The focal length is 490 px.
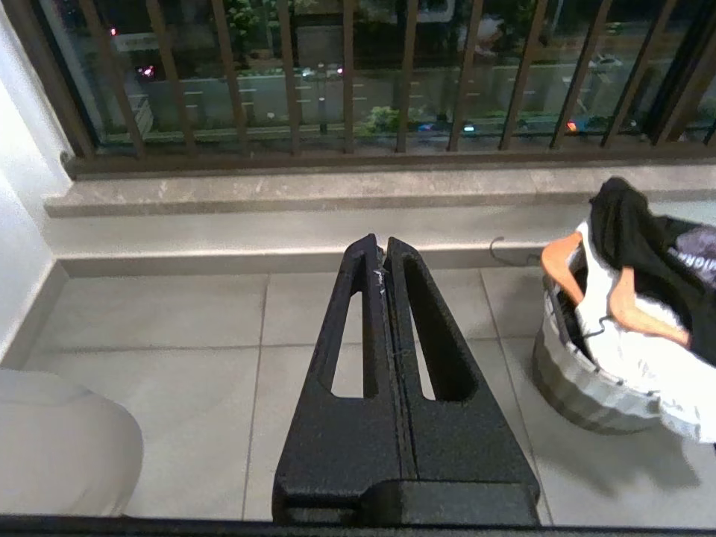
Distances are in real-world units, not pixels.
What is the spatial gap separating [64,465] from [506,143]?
3.557ft

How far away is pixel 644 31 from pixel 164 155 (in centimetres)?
108.5

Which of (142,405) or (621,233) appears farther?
(142,405)

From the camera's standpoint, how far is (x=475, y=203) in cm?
116.1

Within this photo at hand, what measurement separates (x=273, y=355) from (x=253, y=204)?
0.359m

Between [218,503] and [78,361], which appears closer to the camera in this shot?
[218,503]

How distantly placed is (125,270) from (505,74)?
1.066m

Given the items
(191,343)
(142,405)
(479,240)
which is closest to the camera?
(142,405)

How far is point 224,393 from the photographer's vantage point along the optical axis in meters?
1.084

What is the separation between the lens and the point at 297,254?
4.196ft

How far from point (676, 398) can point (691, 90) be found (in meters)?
0.725

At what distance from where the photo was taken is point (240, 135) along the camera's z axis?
43.87 inches

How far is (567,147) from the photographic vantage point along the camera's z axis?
1185mm

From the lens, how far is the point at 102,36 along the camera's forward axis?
95.8cm

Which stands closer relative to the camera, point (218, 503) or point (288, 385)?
point (218, 503)

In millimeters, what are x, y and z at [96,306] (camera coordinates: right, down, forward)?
(-681, 99, 1238)

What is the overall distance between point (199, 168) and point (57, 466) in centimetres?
90.4

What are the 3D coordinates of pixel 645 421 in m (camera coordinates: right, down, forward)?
(0.524, 0.278, 0.895)

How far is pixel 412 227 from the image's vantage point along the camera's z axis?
1.249 m

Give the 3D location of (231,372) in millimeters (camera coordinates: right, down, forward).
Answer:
(-293, 240, 1119)

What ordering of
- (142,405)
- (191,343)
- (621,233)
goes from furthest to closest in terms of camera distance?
1. (191,343)
2. (142,405)
3. (621,233)

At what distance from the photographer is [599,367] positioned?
0.785m

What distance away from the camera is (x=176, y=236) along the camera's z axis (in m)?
1.232
